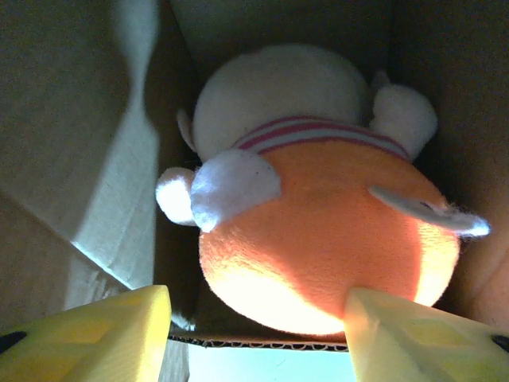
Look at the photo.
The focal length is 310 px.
Give me the in-plane correction for aiming the gripper at the plush toy located at 318,239.

Adjust 1.8 cm to the right and 1.9 cm up.

